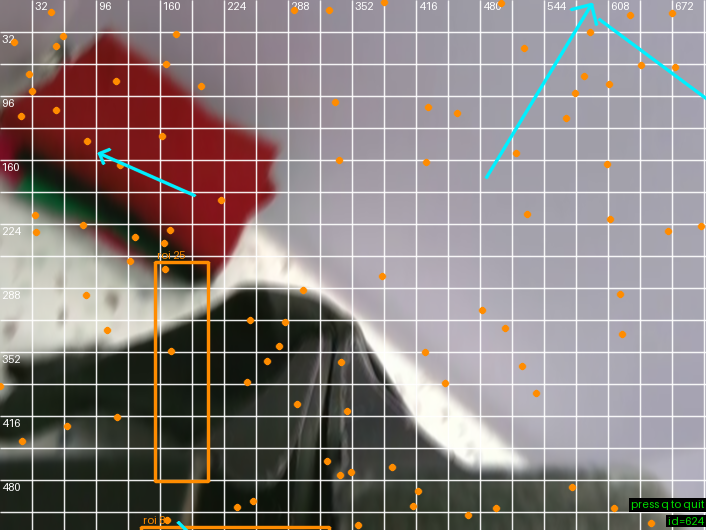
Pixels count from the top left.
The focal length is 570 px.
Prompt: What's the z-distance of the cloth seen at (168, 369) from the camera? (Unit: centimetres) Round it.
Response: 23 cm

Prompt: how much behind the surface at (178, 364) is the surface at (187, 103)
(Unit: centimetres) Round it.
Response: 47 cm

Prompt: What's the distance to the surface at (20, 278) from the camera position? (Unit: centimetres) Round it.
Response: 57 cm

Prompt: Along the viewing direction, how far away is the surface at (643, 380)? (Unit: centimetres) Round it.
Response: 92 cm

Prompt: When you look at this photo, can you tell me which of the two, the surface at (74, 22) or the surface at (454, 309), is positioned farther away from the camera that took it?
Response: the surface at (454, 309)

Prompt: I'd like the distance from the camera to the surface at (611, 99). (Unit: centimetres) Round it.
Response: 65 cm

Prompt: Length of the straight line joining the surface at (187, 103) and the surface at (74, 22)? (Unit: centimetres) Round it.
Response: 20 cm

